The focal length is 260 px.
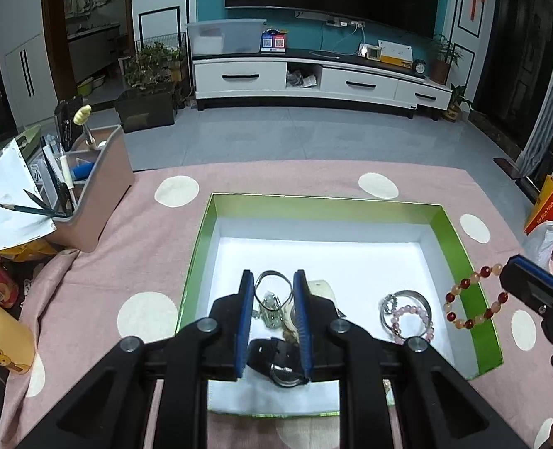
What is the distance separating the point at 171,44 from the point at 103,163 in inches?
68.25

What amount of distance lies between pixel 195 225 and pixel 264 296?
13.7 centimetres

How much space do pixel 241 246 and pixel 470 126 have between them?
2.922 meters

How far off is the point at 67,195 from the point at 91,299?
0.135 m

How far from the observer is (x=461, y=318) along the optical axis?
0.687 feet

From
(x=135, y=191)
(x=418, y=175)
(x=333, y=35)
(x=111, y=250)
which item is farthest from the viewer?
(x=333, y=35)

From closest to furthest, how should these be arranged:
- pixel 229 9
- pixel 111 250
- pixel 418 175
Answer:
1. pixel 111 250
2. pixel 418 175
3. pixel 229 9

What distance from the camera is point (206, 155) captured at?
4.085ft

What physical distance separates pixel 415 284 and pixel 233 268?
221mm

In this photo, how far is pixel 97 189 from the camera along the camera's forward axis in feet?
0.923

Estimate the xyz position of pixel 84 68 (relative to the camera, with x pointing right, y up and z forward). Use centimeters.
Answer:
(-215.3, 171.0, 182.0)

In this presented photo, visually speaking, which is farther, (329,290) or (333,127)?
(333,127)

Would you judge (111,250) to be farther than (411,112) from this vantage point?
No

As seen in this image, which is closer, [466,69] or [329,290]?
[329,290]

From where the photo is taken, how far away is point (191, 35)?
1.183 meters

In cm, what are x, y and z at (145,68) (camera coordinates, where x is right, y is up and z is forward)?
(-88.4, 104.7, 131.7)

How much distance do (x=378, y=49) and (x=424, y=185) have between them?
5.852ft

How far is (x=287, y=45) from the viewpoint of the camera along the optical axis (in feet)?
5.089

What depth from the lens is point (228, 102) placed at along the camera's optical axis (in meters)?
1.607

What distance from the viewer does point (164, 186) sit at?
37.3 centimetres

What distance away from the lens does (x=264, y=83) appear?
148.5 cm

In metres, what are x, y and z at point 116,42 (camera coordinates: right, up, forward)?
(-2.172, 2.438, 2.266)

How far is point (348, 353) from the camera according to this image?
0.068m
